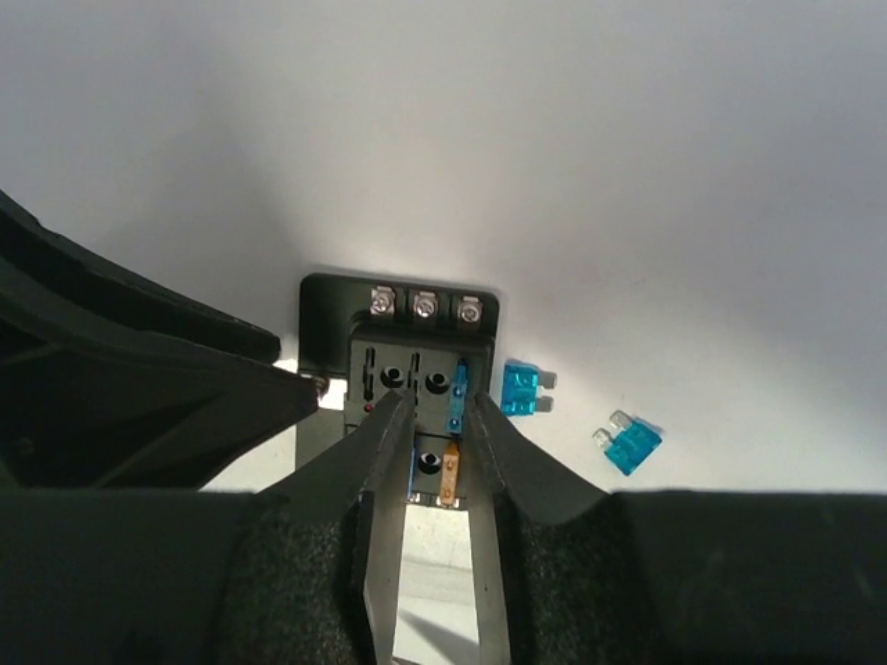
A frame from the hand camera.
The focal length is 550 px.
The blue fuse seen at <635, 439> is positioned to the gripper's right.
